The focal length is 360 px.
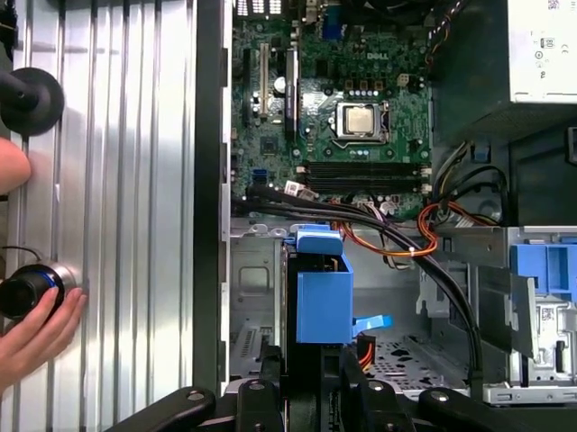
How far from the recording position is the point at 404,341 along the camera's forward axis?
0.431m

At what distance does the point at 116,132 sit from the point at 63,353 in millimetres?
277

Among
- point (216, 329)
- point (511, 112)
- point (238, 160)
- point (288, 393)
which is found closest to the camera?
point (288, 393)

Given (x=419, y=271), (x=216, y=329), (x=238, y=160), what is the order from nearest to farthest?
1. (x=216, y=329)
2. (x=419, y=271)
3. (x=238, y=160)

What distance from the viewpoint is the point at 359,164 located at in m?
0.424

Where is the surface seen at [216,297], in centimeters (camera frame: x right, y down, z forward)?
(-5.4, 5.7, 26.5)

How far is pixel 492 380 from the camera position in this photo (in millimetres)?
302

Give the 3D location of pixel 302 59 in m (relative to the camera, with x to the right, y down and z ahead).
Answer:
(0.017, -0.196, 0.433)

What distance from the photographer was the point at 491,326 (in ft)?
1.013

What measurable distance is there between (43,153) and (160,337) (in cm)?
26.9

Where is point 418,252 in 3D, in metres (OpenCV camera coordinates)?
(0.126, 0.031, 0.344)

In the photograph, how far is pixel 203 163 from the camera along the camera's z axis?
0.880 feet

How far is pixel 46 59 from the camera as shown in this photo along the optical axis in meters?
0.439

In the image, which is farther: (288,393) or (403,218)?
(403,218)

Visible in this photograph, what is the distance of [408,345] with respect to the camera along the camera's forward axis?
0.417 metres

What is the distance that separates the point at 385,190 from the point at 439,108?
12.0 cm

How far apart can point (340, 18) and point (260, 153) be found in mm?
171

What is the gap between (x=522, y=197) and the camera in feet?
1.383

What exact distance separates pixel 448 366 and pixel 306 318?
29.1 cm

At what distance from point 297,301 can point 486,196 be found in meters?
0.403

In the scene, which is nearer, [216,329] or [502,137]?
[216,329]

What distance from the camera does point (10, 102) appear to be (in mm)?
401

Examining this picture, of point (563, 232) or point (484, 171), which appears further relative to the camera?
point (484, 171)
